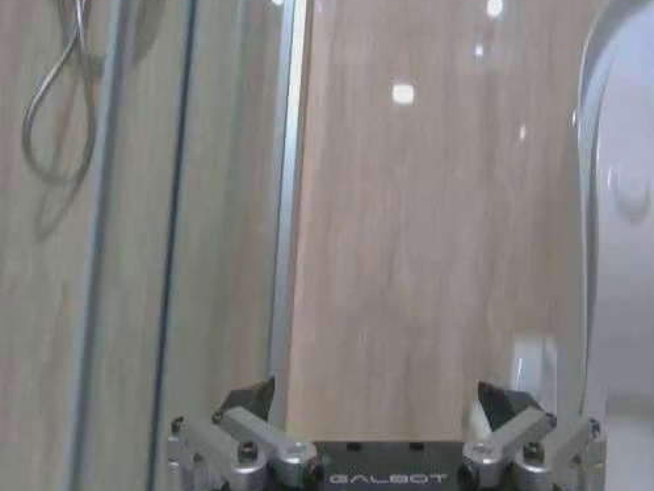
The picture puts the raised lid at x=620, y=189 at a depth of 39.9 centimeters.
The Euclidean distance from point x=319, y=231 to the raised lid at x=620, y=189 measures 51.4 centimeters.
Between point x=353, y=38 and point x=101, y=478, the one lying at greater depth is point x=353, y=38.
